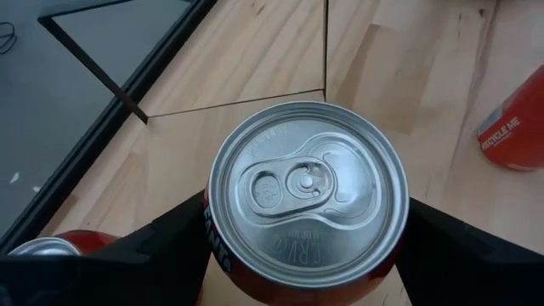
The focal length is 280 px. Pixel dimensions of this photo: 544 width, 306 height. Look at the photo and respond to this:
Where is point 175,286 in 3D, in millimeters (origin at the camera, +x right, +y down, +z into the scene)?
(-25, 33, 70)

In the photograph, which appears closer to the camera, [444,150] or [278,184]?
[278,184]

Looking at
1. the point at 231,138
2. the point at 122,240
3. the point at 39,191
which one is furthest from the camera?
the point at 39,191

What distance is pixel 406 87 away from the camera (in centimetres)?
32.6

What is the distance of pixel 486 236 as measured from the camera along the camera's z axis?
6.8 cm

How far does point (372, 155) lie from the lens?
0.081 metres

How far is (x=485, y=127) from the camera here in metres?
0.269

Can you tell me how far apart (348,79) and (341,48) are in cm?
5.3

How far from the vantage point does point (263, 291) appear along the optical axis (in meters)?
0.075

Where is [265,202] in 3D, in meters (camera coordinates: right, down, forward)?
(-0.002, 0.013, 0.077)

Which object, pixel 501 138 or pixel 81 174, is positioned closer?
pixel 501 138

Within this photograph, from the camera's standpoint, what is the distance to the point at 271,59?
1.244 feet

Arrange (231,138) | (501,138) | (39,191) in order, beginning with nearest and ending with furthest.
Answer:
1. (231,138)
2. (501,138)
3. (39,191)

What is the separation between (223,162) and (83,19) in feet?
7.520

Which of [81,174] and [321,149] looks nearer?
[321,149]

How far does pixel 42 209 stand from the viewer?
0.322m

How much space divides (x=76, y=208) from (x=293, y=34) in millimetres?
365

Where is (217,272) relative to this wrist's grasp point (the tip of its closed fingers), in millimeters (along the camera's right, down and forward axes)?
(-60, 82, 129)

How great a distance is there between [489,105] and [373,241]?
32.1cm

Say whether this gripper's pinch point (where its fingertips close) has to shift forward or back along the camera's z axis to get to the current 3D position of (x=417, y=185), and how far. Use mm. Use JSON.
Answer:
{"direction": "forward", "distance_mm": 166}

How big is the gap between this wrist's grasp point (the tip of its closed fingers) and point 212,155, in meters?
0.184

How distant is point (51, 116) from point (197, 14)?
5.261ft

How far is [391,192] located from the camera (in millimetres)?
76

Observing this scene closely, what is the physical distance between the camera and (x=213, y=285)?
0.234 meters

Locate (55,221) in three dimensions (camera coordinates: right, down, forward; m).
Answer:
(-0.263, 0.079, 0.328)

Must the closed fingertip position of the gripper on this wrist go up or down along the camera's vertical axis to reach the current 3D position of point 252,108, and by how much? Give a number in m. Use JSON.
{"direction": "up", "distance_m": 0.069}

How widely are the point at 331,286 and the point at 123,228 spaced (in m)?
0.308
